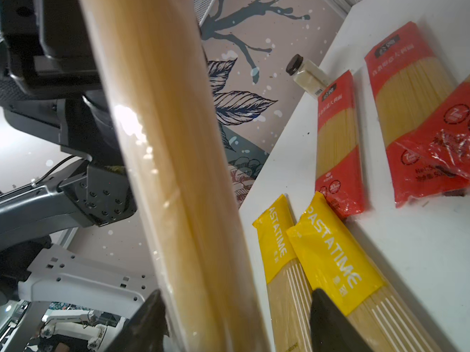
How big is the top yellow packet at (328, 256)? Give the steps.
Actual size ≈ 13.5 cm
Edges: (300, 217), (361, 302)
Apparent size = √((361 − 300)² + (302 − 217)²) = 105 px
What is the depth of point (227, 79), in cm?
67.6
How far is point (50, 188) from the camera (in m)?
0.24
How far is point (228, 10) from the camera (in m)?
0.64
